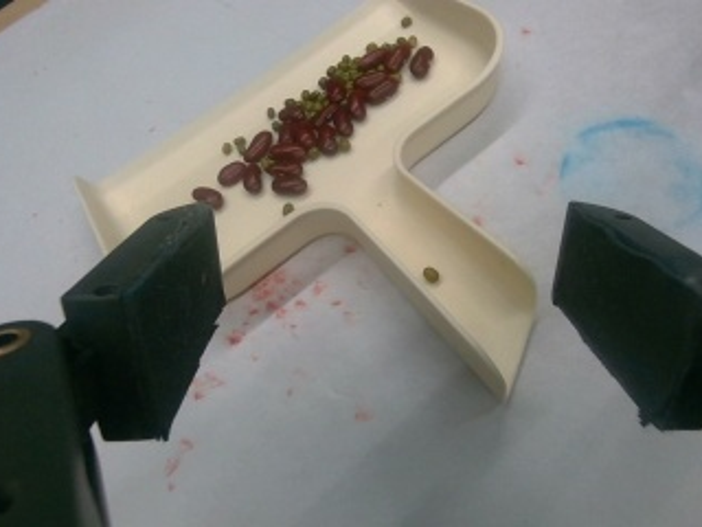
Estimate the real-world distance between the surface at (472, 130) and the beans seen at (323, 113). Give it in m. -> Approximately 0.065 meters
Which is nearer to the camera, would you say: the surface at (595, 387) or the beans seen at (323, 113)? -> The surface at (595, 387)
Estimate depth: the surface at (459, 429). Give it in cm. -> Approximately 13.3 centimeters
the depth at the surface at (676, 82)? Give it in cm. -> Approximately 17.2 centimeters
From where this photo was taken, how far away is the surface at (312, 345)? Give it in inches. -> Approximately 6.2 inches
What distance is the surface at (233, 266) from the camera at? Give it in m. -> Approximately 0.169 meters
